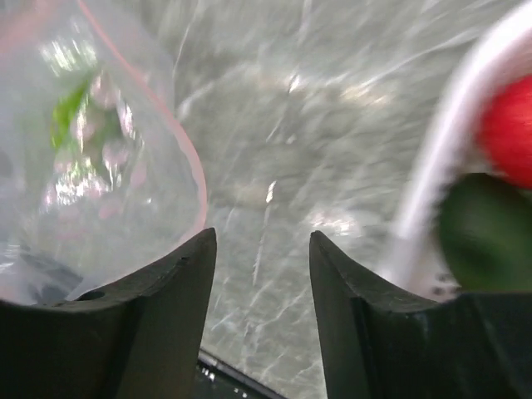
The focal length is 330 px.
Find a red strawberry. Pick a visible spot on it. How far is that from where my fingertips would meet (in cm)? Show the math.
Where the fingertips would meet: pixel (260, 238), depth: about 14.9 cm
Red strawberry: pixel (504, 135), depth: about 16.3 cm
Ahead = object depth - fingertip depth = 16.3 - 14.9 = 1.4 cm
Right of the fingertips: about 12.3 cm
Down from the fingertips: about -5.0 cm
Total distance = sqrt(ahead^2 + right^2 + down^2) = sqrt(1.4^2 + 12.3^2 + (-5.0)^2) = 13.4 cm
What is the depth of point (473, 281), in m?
0.190
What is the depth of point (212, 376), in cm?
37.2
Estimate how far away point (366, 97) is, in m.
0.252
